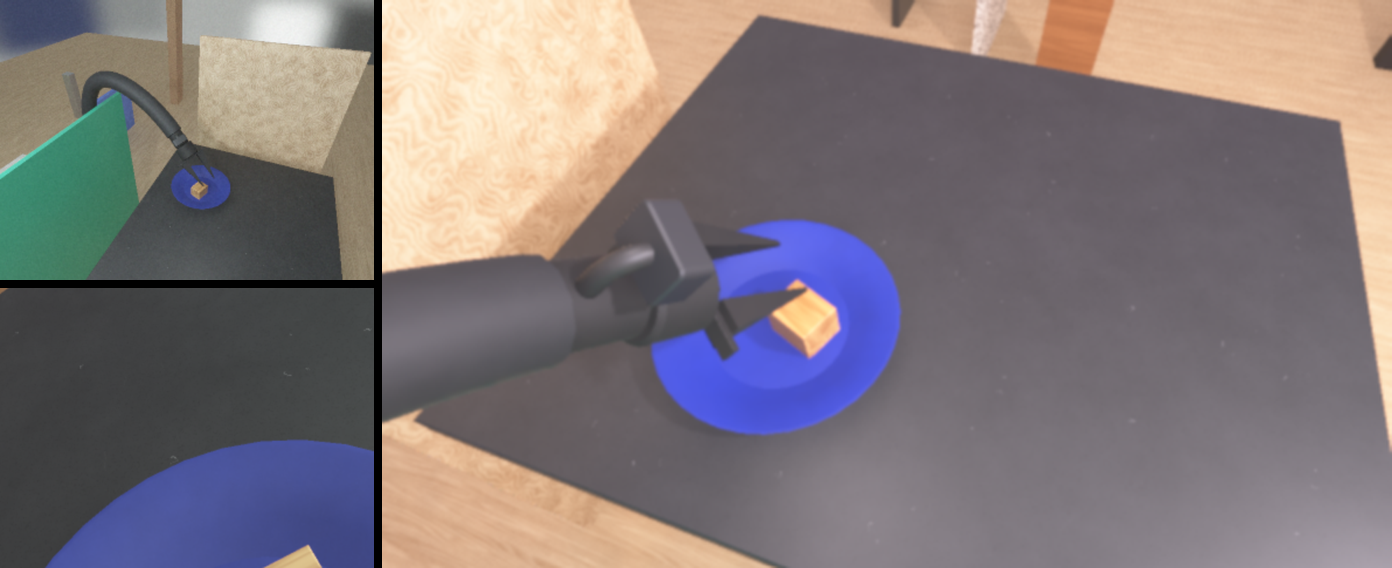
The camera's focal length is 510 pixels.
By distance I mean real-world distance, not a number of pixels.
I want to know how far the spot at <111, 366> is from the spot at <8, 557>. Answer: 5.9 inches
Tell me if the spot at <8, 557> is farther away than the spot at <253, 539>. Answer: yes
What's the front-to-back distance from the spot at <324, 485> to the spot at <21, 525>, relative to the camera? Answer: 3.1 inches
